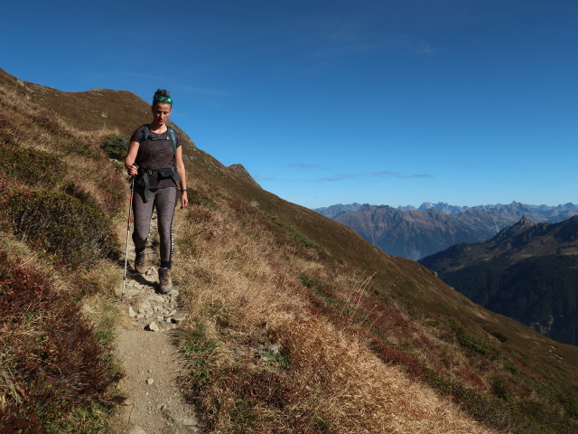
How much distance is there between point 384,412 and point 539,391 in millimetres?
24246

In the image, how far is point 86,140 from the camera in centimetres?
1772

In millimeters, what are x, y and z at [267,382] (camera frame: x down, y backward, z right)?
(2096, -3971, -270)

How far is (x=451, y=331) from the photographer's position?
2631 centimetres

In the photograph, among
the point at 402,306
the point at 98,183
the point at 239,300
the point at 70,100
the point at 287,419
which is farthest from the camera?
the point at 70,100

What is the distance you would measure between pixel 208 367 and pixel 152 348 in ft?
3.27

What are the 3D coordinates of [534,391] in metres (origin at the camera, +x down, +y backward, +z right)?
(10.92, -19.61, 15.40)

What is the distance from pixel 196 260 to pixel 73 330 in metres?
4.32

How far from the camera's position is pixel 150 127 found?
5957 mm

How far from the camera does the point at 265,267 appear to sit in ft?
31.0

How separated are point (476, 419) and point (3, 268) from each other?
39.7 ft

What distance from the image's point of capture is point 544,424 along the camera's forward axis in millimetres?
15141

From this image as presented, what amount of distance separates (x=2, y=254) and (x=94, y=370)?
6.46 feet

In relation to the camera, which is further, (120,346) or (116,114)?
(116,114)

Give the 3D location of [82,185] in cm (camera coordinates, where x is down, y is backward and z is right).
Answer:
(-89, -896, -592)

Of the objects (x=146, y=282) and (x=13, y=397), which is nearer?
(x=13, y=397)

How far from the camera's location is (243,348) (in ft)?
15.6

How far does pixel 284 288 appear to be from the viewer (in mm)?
8250

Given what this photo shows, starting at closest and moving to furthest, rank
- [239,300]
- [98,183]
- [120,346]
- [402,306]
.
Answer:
[120,346]
[239,300]
[98,183]
[402,306]

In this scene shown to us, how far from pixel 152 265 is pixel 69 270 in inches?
86.9

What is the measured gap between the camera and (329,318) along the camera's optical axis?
775 centimetres

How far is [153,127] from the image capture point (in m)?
5.93

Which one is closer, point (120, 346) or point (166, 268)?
point (120, 346)
